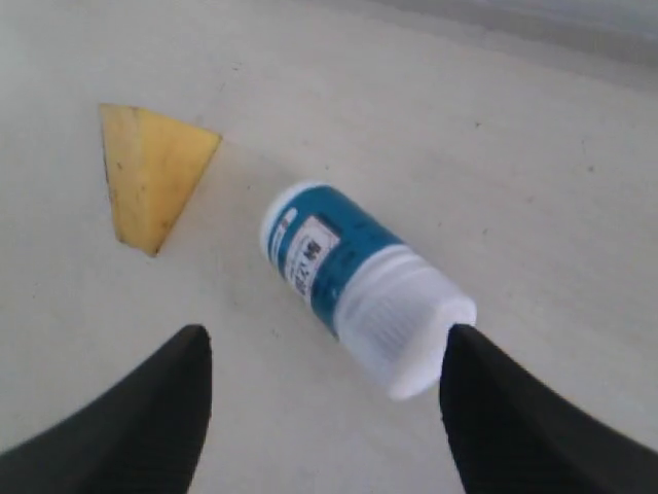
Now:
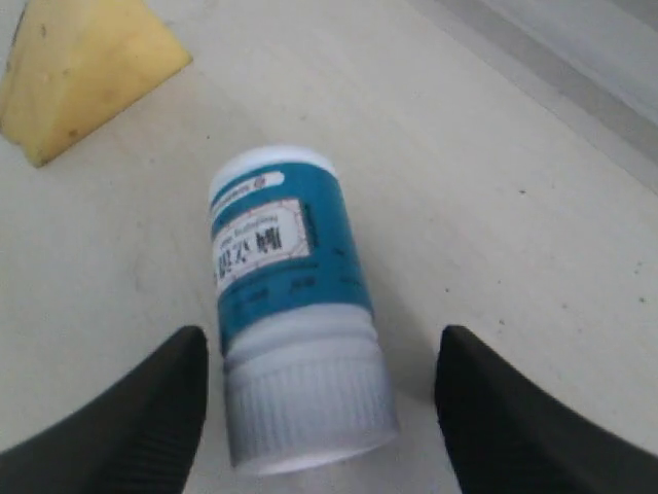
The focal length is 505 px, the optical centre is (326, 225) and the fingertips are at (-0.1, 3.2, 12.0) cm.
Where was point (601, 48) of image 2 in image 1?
out of view
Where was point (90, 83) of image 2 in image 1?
[161, 186]
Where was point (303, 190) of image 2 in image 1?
[313, 208]
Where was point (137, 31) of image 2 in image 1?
[174, 137]
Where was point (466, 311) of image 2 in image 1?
[459, 234]
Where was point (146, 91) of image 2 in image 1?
[200, 173]
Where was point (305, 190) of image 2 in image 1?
[314, 207]
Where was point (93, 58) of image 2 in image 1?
[154, 169]
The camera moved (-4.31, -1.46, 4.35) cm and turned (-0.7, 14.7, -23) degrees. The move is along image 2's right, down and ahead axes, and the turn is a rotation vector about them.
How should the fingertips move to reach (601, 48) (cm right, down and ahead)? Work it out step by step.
In image 1: out of view, so can't triangulate
Estimated depth ≈ 17.0 cm
Right of the camera = (x − centre x) × depth ÷ focal length = (601 − 326) × 17.0 ÷ 505 = 9.3 cm
Down from the camera = (y − centre y) × depth ÷ focal length = (48 − 225) × 17.0 ÷ 505 = -6.0 cm
From the fingertips = (right, down, depth) − fingertips = (9.3, -6.0, 17.0) − (-0.1, 3.2, 12.0) = (9.4, -9.2, 5.0) cm
Between the fingers? no
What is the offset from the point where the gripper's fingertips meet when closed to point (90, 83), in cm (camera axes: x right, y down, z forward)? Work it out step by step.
In image 1: (161, 186)
Lens distortion: small
With the camera's turn undone = (161, 186) rotated by (0.7, -14.7, 23) degrees = (39, 78)
Disparity in x = 39 − 90 = -51 px
Pixels from centre = 39 − 326 = -287 px
Depth = (focal length × move right − pixels from centre × move ahead) ÷ disparity = (505 × (-4.31) − (-287) × 4.35) ÷ (-51) = (-2176.55 − (-1248.45)) ÷ (-51) = -928.1 ÷ (-51) = 18.2 cm
Right of the camera = (x − centre x) × depth ÷ focal length = (90 − 326) × 18.2 ÷ 505 = -8.5 cm
Down from the camera = (y − centre y) × depth ÷ focal length = (83 − 225) × 18.2 ÷ 505 = -5.1 cm
From the fingertips = (right, down, depth) − fingertips = (-8.5, -5.1, 18.2) − (-0.1, 3.2, 12.0) = (-8.4, -8.3, 6.2) cm
Between the fingers? no
